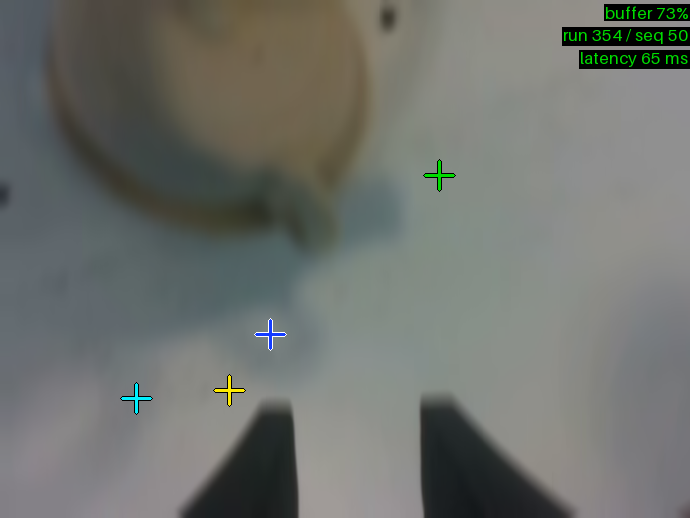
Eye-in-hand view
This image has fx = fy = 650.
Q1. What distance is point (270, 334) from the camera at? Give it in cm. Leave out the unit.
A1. 24.0

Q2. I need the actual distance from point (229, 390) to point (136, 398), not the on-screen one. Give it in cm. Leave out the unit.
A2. 3.2

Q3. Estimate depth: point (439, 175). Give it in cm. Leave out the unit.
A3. 25.8

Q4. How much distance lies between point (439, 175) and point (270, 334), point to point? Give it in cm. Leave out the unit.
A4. 9.0

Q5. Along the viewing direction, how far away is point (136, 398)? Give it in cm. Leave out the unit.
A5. 22.9

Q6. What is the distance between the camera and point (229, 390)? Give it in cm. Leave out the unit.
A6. 23.6

